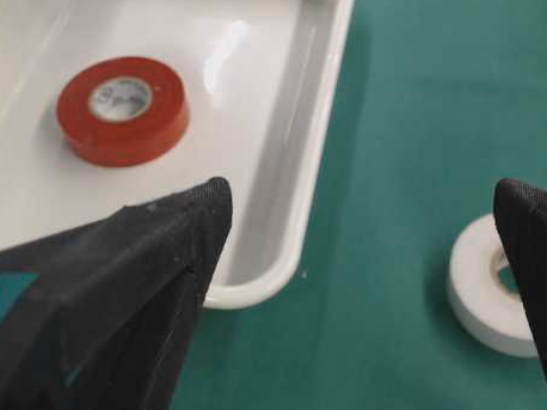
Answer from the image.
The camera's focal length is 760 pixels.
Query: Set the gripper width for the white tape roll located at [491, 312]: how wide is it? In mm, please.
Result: 27
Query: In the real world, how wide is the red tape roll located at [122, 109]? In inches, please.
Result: 2.8
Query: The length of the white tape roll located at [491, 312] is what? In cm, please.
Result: 6.3
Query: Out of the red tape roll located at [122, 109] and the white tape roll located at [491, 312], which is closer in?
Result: white tape roll
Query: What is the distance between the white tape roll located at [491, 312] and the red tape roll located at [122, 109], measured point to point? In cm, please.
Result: 23.8
